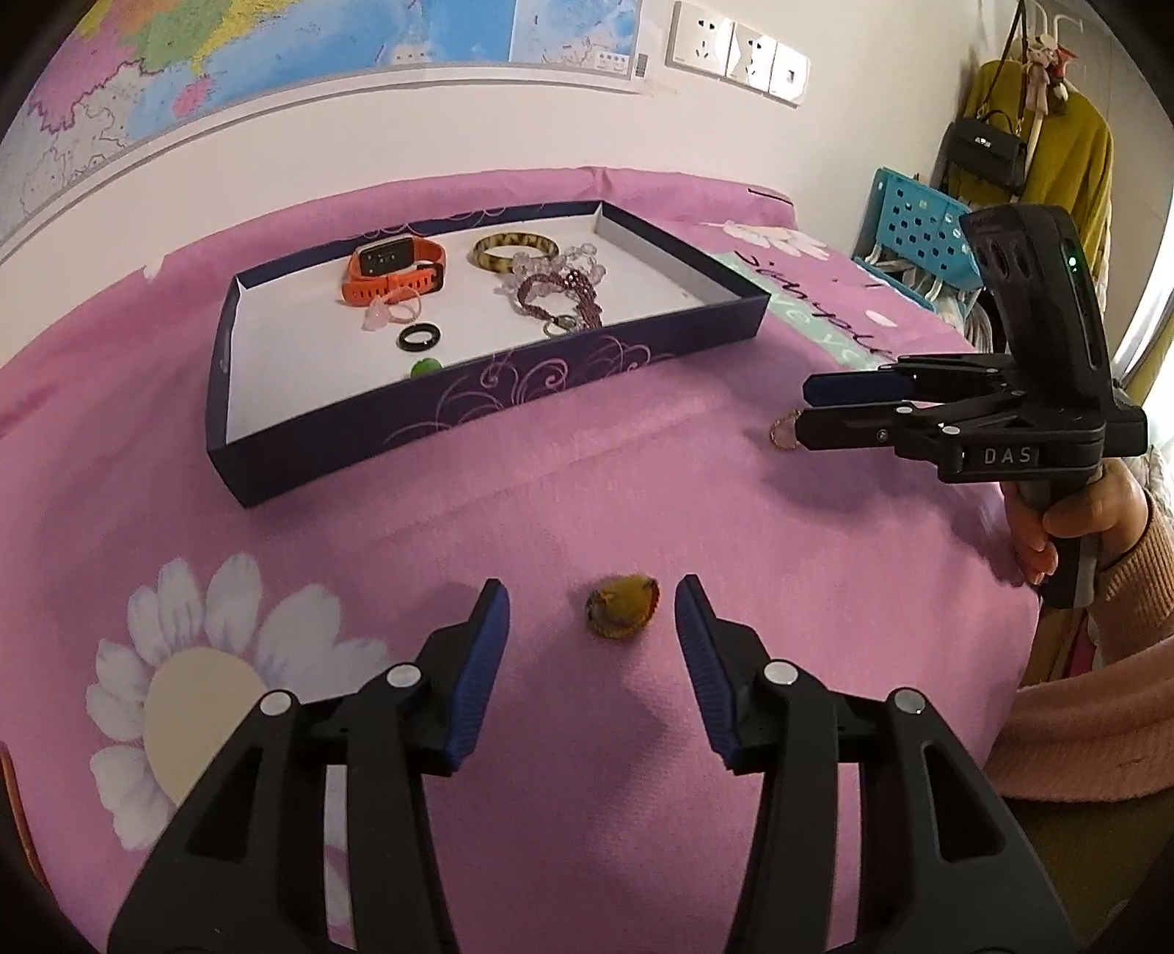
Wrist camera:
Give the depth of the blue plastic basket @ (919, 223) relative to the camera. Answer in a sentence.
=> From the look of it, the blue plastic basket @ (919, 223) is 599 mm from the camera.
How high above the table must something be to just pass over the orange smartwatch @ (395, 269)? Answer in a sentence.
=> The top of the orange smartwatch @ (395, 269) is 22 mm above the table.
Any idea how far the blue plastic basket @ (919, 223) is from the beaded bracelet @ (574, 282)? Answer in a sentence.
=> In the real scene, the blue plastic basket @ (919, 223) and the beaded bracelet @ (574, 282) are separated by 814 mm, point to point.
